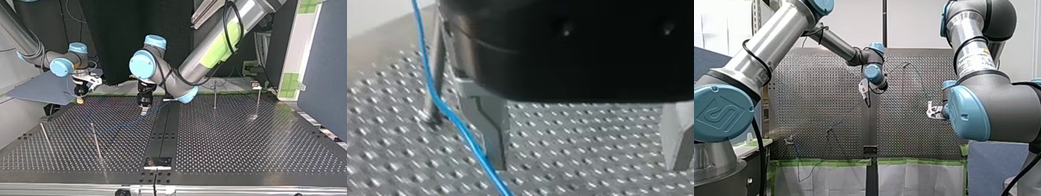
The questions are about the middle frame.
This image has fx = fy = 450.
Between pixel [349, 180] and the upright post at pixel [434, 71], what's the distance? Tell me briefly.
10.3 cm

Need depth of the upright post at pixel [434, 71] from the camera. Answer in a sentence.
I'd estimate 35.9 cm.

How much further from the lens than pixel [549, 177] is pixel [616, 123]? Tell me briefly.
Just about 9.1 cm.

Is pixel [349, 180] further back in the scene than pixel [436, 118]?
No

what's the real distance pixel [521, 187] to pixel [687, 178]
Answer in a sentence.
It comes to 15.6 cm.

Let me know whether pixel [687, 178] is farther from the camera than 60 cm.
No

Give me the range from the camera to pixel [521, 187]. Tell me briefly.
33.3 cm.

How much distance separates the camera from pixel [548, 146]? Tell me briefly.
Around 38.7 cm.

